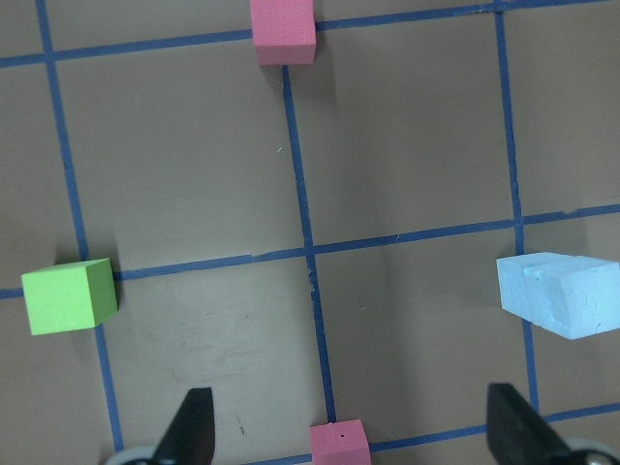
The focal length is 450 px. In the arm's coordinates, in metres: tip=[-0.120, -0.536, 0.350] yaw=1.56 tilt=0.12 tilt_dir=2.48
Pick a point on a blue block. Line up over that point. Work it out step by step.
Blue block: pixel (567, 294)
Spot straight below the gripper: (304, 279)
Gap right in the image ≈ 0.236 m
Gap up in the image ≈ -0.008 m
Image right, in the arm's axes = (cos(yaw), sin(yaw)) = (cos(1.56), sin(1.56)) = (0.011, 1.000)
Image up, in the arm's axes = (-sin(yaw), cos(yaw)) = (-1.000, 0.011)
Move = gap right · image right + gap up · image up = 0.236 · (0.011, 1.000) + (-0.008) · (-1.000, 0.011) = (0.011, 0.236) m
Target = tip + move = (-0.120, -0.536) + (0.011, 0.236) = (-0.109, -0.300) m
Length of the move = √(0.011² + 0.236²) = 0.236 m
Already lined up (within 0.02 m)? 0.236 ≥ 0.02, so no
